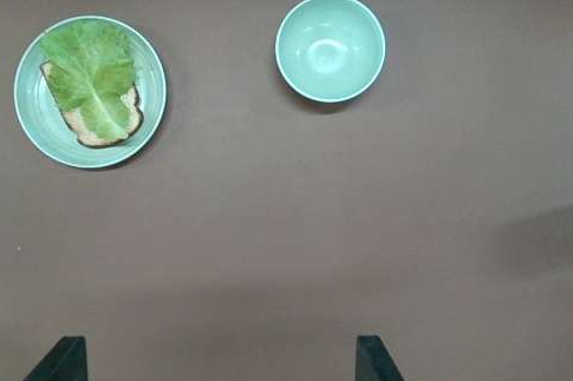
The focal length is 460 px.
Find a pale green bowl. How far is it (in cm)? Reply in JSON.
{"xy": [331, 35], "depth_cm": 59.9}
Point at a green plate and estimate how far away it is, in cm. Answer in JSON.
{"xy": [39, 116], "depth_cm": 60.4}
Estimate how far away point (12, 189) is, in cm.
61.8
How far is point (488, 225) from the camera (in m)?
0.61
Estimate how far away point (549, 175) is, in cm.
61.0
